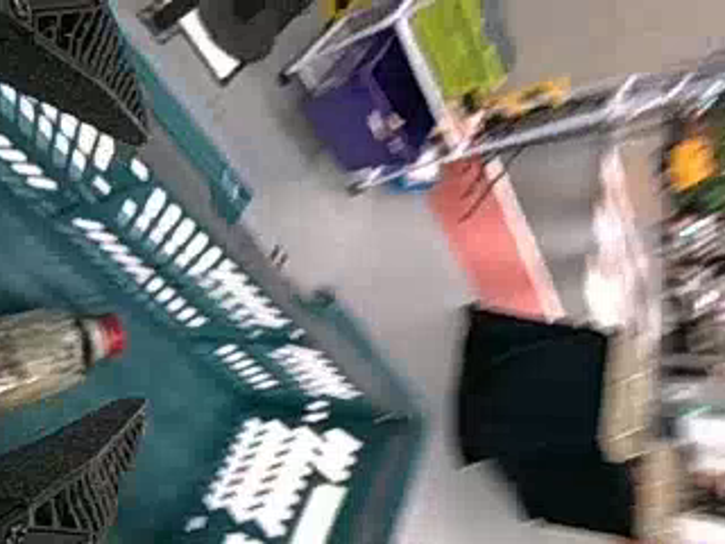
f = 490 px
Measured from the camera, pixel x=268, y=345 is 42.5 centimetres away.
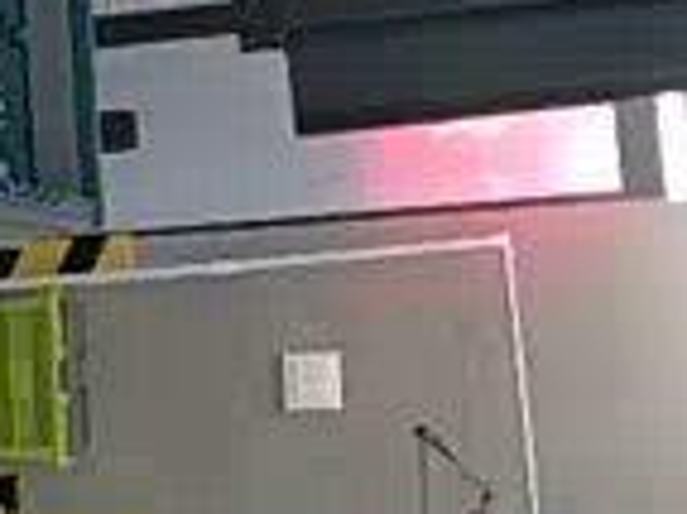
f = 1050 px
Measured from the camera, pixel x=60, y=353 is 203.5 centimetres away.
